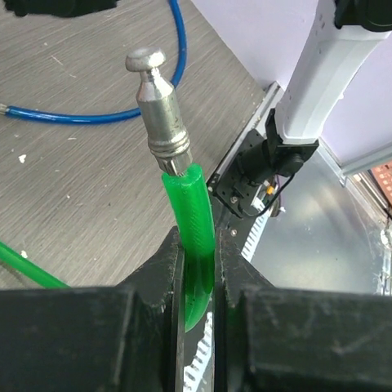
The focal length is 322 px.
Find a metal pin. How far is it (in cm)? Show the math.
Location: (159, 106)
Opposite edges: (142, 48), (178, 174)
Apparent span = √((178 - 142)² + (174 - 48)²) = 131 px
Physical span ≈ 3.4 cm
Depth = focal length · physical span / apparent span = 322 · 3.4 / 131 = 8.4 cm
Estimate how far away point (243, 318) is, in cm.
4.4
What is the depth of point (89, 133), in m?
0.413
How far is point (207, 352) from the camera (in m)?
0.410
